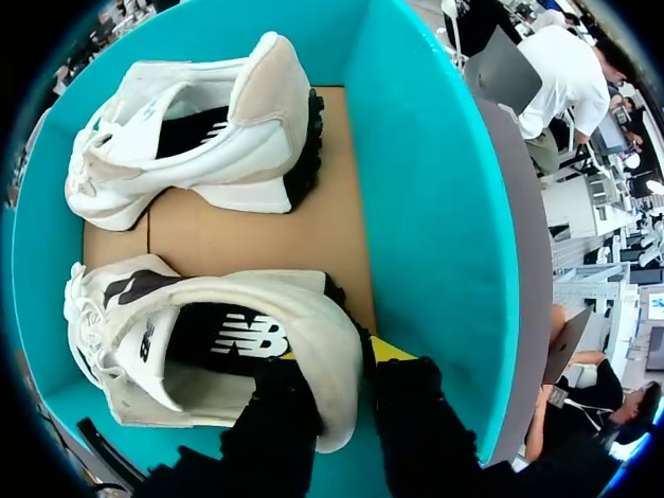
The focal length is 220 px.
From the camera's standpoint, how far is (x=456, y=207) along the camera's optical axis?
0.072 metres

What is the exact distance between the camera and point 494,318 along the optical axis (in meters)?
0.056

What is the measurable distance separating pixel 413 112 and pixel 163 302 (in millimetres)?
148

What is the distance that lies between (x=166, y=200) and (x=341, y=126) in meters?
0.182

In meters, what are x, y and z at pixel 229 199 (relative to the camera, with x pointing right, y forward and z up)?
(-0.080, 0.158, 0.038)

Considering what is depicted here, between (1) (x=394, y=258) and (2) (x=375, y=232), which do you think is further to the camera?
(2) (x=375, y=232)

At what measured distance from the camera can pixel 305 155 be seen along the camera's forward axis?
140 millimetres

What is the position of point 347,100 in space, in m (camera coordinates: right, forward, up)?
(0.013, 0.191, 0.152)

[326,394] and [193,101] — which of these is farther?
[193,101]

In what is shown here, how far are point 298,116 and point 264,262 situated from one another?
0.373 ft

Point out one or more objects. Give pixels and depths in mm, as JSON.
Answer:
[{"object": "shoebox", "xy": [418, 185], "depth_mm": 97}]

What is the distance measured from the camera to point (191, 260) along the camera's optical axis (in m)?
0.166

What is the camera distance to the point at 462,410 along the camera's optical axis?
0.220ft

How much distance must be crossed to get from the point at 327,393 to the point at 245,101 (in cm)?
11.8

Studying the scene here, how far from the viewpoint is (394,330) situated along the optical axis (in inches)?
5.66

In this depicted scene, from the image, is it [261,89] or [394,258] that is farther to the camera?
[394,258]

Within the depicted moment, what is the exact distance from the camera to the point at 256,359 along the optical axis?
12.8 centimetres

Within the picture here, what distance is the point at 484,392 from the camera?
0.056 m
